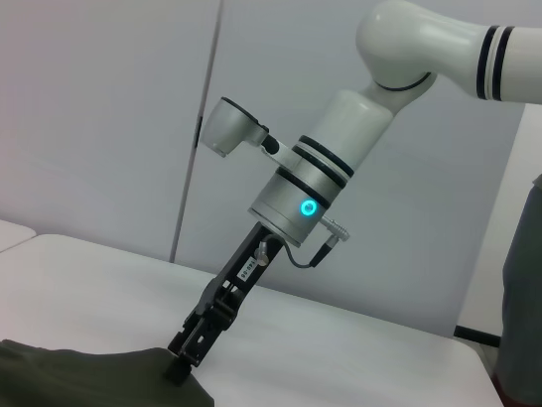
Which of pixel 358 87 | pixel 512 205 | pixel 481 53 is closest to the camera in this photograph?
pixel 481 53

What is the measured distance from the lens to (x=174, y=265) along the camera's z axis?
2.642ft

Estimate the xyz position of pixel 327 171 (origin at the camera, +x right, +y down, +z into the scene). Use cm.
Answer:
(4.6, -2.6, 49.3)

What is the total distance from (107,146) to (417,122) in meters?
0.401

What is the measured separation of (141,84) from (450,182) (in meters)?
0.412

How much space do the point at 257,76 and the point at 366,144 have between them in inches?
11.41

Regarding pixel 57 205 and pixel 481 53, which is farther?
pixel 57 205

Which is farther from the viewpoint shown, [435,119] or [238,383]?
[435,119]

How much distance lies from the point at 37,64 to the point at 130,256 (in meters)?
0.280

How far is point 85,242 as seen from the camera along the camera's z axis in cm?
81.5

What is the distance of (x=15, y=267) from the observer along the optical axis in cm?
68.4

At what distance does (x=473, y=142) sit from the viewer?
0.758 metres

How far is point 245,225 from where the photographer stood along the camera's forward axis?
0.800 metres

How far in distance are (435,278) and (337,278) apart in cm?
12.6

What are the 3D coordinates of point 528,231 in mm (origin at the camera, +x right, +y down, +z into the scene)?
(449, 49, 1078)

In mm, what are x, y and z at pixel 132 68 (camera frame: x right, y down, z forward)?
(-178, -173, 773)

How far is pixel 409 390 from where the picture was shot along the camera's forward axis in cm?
61.2

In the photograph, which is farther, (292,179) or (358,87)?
(358,87)

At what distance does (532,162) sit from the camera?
7.659ft

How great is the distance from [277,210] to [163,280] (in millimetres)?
303

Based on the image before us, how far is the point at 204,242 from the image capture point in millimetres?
810

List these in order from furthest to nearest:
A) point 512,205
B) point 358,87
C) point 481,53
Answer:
point 512,205 > point 358,87 > point 481,53

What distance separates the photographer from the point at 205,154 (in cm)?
78.7
